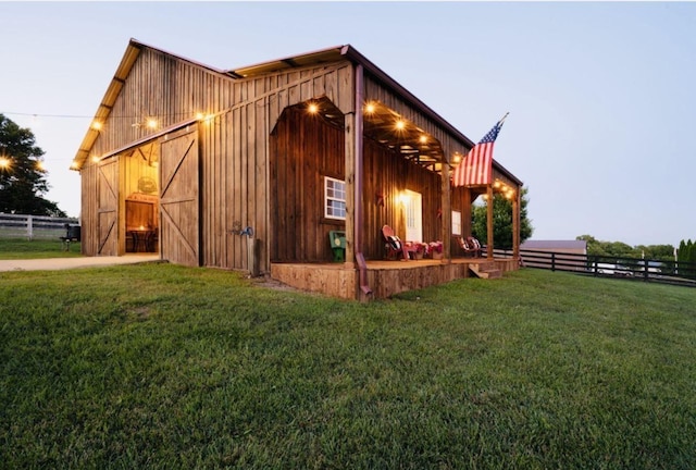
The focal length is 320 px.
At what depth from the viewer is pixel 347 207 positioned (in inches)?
176

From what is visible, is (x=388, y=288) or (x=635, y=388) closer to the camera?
(x=635, y=388)

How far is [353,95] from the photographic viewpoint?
4547 mm

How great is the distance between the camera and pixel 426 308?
4199mm

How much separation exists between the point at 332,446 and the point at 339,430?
0.42ft

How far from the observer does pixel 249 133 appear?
19.7 feet

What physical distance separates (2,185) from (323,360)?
93.6 ft

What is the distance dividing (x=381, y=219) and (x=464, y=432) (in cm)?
721

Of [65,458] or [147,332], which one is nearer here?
[65,458]

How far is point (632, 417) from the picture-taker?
1849mm

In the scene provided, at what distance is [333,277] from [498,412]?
289 cm

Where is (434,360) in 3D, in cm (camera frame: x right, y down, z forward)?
(68, 99, 255)

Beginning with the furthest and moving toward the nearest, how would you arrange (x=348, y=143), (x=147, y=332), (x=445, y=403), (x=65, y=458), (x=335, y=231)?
1. (x=335, y=231)
2. (x=348, y=143)
3. (x=147, y=332)
4. (x=445, y=403)
5. (x=65, y=458)

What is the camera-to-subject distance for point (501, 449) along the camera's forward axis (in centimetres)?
153

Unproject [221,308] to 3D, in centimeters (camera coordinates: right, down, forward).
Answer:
(-137, 79, 349)

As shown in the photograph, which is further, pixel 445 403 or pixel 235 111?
pixel 235 111

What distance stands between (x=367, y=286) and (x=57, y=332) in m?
3.14

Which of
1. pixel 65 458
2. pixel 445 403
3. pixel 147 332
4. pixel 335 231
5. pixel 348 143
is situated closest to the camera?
pixel 65 458

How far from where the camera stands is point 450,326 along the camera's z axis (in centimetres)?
349

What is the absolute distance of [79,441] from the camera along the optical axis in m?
1.49

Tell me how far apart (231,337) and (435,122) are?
5.92 meters

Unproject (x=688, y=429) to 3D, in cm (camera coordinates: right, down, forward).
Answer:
(186, 106, 176)

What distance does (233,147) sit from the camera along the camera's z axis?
6.28m
